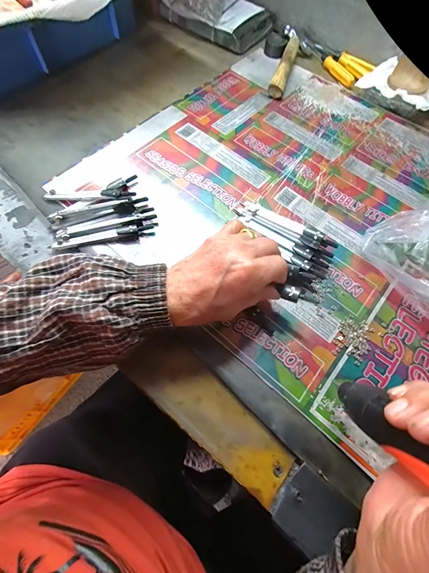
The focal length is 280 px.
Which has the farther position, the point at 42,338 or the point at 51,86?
the point at 51,86

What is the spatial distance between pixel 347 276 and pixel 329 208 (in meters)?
0.097

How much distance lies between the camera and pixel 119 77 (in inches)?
17.71

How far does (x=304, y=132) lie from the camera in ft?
1.358

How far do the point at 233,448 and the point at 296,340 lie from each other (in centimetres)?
11.6

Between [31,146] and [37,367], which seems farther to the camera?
[31,146]

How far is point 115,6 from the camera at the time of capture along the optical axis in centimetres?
43.5

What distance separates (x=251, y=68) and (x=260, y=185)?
10.36 inches

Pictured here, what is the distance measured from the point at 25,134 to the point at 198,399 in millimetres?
423

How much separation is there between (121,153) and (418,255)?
0.399 metres

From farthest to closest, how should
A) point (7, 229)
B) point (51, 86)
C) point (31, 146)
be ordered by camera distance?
point (51, 86)
point (31, 146)
point (7, 229)

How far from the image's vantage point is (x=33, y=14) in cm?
33.0

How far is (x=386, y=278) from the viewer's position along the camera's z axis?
0.315 metres

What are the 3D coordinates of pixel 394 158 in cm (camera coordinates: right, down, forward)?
(26.1, -18.5, 39.8)

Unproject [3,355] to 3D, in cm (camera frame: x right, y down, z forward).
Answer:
(-15.0, 4.9, 19.5)

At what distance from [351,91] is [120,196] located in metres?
0.420

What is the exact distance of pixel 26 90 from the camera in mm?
435

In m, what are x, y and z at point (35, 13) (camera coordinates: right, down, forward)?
(-0.216, -0.328, 0.331)

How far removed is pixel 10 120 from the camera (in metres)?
0.396

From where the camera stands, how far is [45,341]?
0.655 feet

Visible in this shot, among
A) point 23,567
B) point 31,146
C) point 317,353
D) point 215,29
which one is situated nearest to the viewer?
point 23,567

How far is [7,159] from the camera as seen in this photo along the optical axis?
36.1 centimetres

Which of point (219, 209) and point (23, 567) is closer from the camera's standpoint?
point (23, 567)
